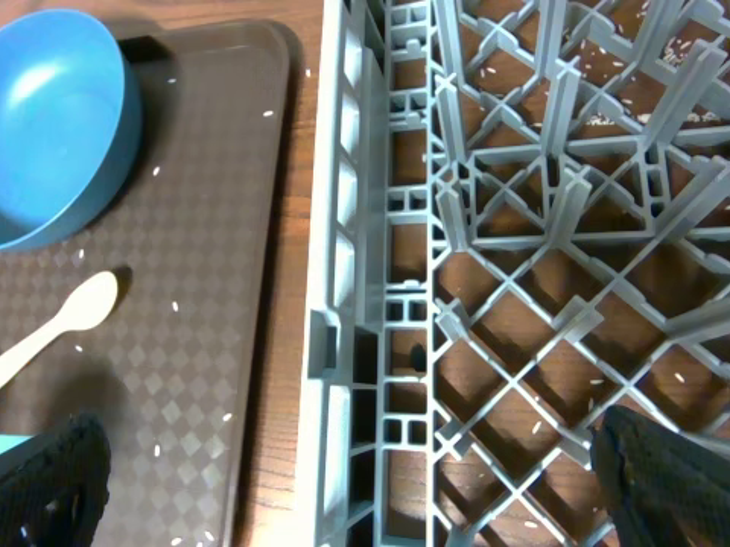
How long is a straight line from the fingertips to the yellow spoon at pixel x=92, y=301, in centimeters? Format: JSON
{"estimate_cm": 32.4}
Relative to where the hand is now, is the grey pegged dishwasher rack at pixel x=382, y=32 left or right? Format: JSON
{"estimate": "right"}
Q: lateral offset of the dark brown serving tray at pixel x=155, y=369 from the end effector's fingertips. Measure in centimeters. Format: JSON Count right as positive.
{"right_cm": -12.9}
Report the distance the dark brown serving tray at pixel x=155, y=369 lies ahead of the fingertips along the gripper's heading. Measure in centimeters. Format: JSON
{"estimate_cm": 20.7}
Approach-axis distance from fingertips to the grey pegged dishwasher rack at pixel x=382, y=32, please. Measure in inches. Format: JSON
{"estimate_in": 11.8}
